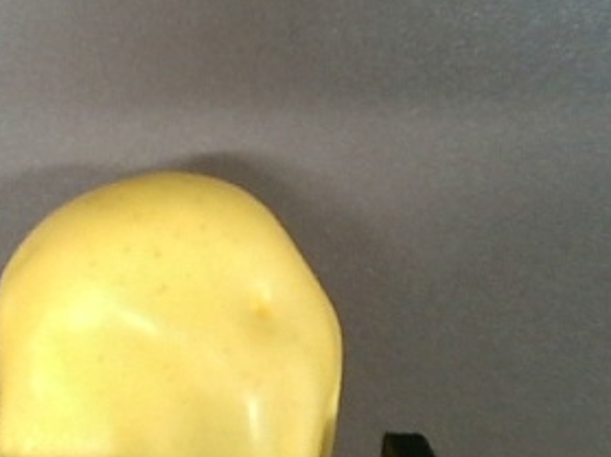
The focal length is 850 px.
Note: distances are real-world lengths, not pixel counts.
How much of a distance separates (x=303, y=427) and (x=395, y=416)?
0.048 meters

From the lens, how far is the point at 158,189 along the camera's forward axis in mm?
131

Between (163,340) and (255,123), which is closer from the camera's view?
(163,340)

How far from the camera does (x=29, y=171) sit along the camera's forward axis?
0.499ft

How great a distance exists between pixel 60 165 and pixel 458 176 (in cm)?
7.4

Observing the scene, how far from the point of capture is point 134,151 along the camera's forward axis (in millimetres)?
154

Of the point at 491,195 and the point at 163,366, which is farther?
the point at 491,195

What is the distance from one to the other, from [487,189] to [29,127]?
8.6cm

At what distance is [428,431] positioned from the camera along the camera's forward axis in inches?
6.94

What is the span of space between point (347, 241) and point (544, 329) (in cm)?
4.3

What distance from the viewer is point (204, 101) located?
0.503ft

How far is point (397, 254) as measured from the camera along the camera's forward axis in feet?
0.544

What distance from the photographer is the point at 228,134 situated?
0.510 feet

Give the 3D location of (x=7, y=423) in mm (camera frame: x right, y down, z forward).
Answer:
(-46, 30, 128)

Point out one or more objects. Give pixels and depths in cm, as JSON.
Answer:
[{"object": "potato", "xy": [163, 379], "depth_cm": 12.3}]

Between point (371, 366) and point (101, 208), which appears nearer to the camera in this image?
point (101, 208)

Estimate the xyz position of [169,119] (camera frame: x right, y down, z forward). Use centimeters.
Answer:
(-2.5, -2.0, 15.3)

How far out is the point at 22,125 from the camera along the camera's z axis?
0.150 meters
